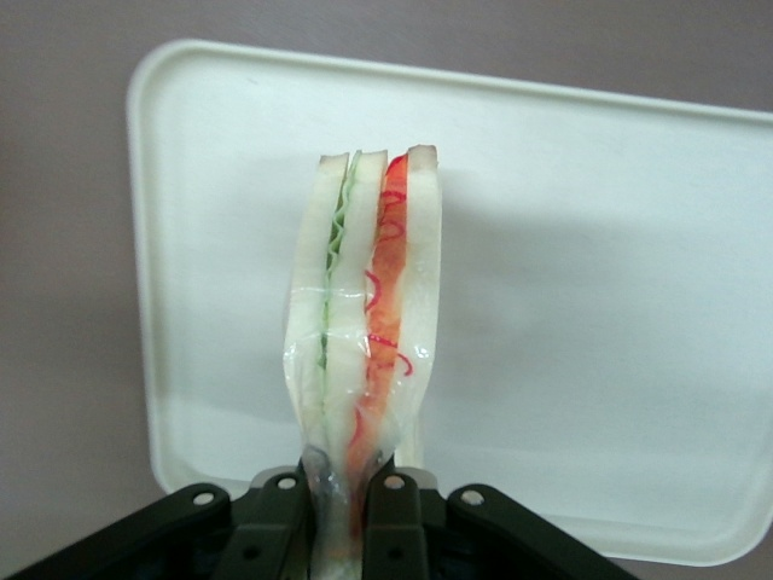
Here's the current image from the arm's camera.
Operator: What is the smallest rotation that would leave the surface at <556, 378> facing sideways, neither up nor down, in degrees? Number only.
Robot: 89
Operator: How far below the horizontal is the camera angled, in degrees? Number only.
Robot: 71
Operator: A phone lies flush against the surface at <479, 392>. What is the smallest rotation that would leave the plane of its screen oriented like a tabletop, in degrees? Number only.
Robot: 0
